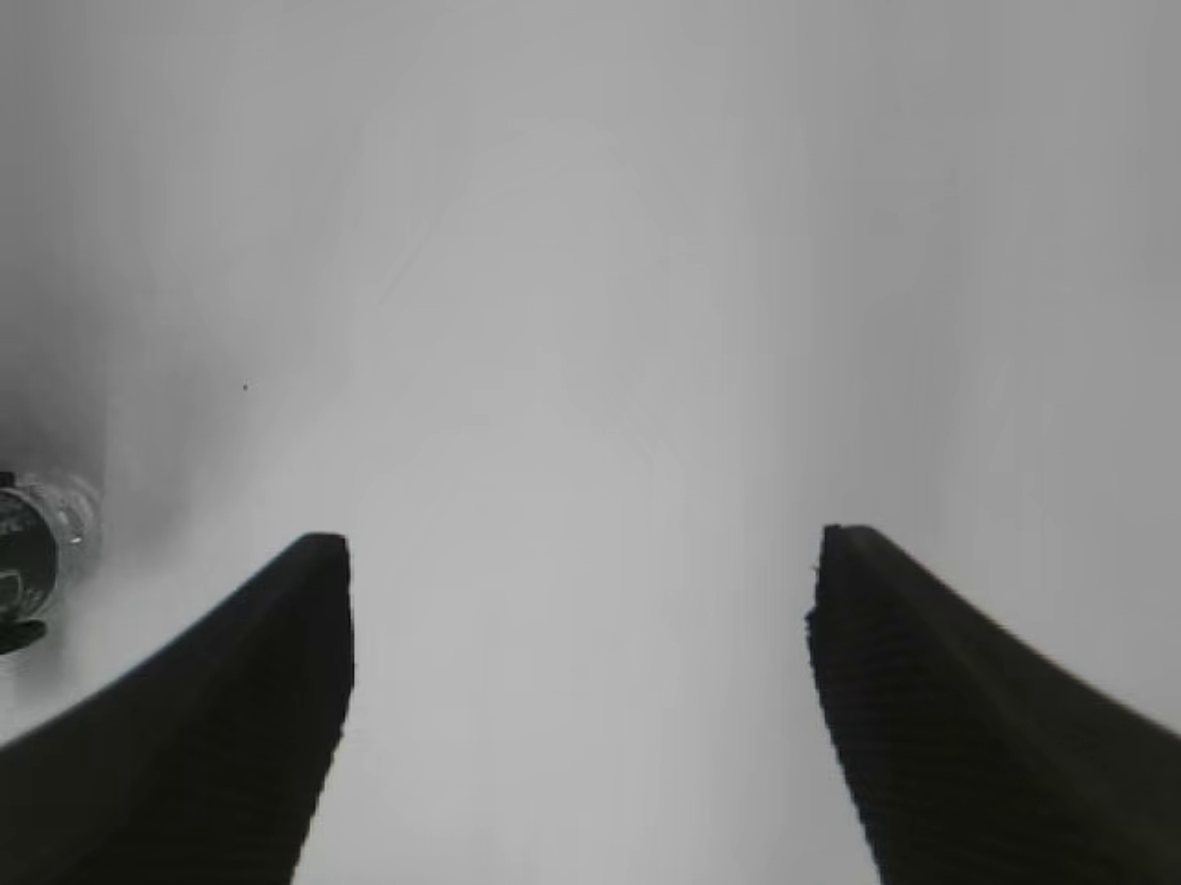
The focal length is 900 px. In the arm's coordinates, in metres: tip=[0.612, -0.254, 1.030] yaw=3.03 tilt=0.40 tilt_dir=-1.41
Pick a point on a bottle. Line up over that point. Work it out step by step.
Bottle: at (34, 542)
Spot straight below the gripper: (643, 444)
Error right in the image ≈ -0.238 m
Error up in the image ≈ -0.037 m
Image right, in the arm's axes = (cos(yaw), sin(yaw)) = (cos(3.03), sin(3.03)) = (-0.994, 0.111)
Image up, in the arm's axes = (-sin(yaw), cos(yaw)) = (-0.111, -0.994)
Move = error right * image right + error up * image up = -0.238 * (-0.994, 0.111) + (-0.037) * (-0.111, -0.994) = (0.241, 0.010) m
Goal = tip + move = (0.612, -0.254) + (0.241, 0.010) = (0.853, -0.244) m
Length of the move = sqrt(0.241^2 + 0.010^2) = 0.241 m
Lined up to begin with (within 0.02 m)? 0.241 >= 0.02, so no
